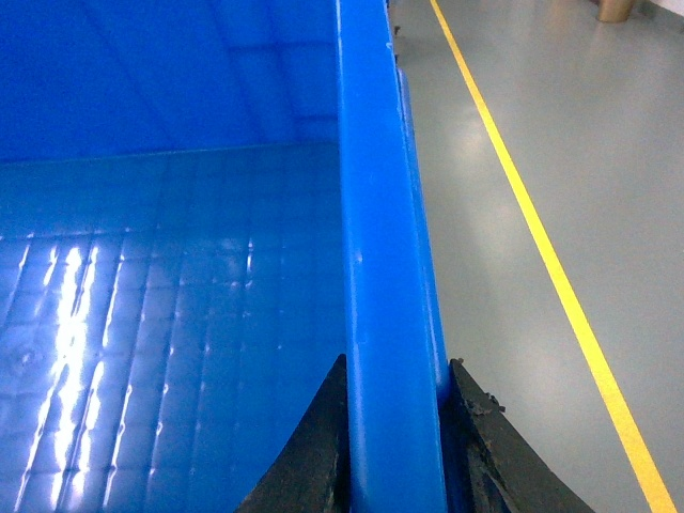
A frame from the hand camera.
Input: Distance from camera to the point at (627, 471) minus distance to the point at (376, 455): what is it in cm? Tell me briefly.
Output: 98.9 centimeters more distance.
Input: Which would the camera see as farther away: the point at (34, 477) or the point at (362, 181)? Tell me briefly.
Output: The point at (34, 477) is deeper.
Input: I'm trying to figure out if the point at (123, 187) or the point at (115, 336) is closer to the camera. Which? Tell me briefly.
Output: It's the point at (115, 336).
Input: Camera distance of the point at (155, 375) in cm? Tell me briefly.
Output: 24.2 centimeters or so.
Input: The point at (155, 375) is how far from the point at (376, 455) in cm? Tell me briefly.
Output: It's about 20.9 centimeters.
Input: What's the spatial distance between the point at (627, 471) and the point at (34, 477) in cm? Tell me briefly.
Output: About 125.9 centimeters.
